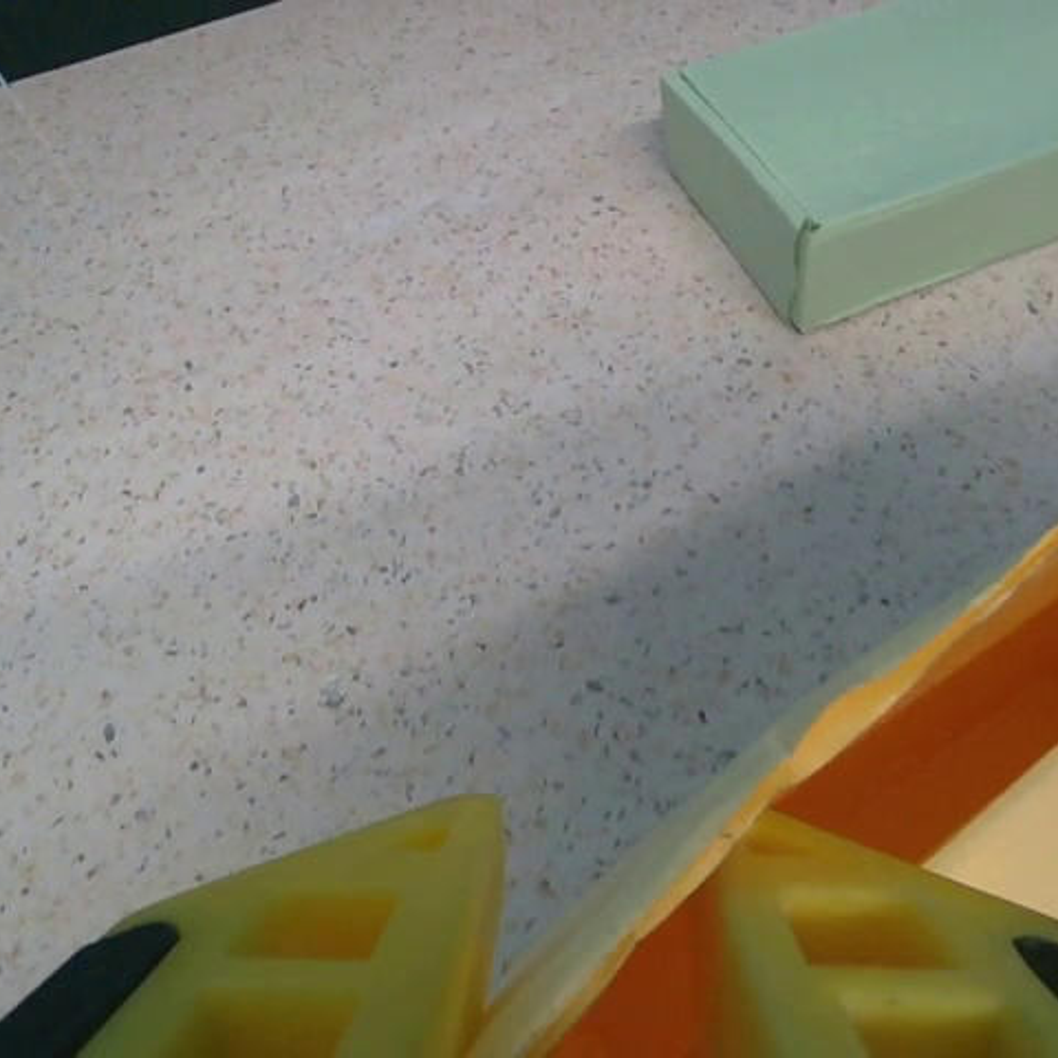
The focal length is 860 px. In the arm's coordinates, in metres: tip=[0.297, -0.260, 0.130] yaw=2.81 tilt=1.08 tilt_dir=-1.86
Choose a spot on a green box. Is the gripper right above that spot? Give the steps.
Green box: at (878, 153)
Where the gripper would land: (636, 985)
Offset right in the image ≈ 0.084 m
Offset up in the image ≈ 0.232 m
Image right, in the arm's axes = (cos(yaw), sin(yaw)) = (cos(2.81), sin(2.81)) = (-0.946, 0.326)
Image up, in the arm's axes = (-sin(yaw), cos(yaw)) = (-0.326, -0.946)
Move = offset right * image right + offset up * image up = 0.084 * (-0.946, 0.326) + 0.232 * (-0.326, -0.946) = (-0.155, -0.192) m
New position = tip + move = (0.297, -0.260) + (-0.155, -0.192) = (0.142, -0.452) m
Distance to move = sqrt((-0.155)^2 + (-0.192)^2) = 0.247 m
Lined up (within 0.02 m)? 0.247 >= 0.02, so no
